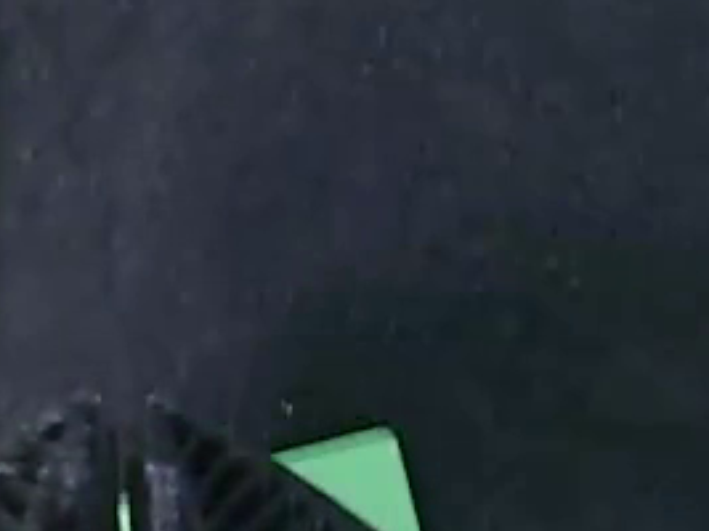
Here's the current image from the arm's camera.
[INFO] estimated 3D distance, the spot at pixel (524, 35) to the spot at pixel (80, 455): 7.8 cm
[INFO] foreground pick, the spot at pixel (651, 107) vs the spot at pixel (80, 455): the spot at pixel (80, 455)
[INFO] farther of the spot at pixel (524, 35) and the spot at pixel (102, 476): the spot at pixel (524, 35)
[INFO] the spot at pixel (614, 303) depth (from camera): 15.9 cm
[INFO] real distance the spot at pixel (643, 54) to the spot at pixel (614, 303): 3.2 cm
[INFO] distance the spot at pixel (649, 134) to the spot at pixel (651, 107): 0.3 cm
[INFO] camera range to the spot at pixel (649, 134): 15.8 cm
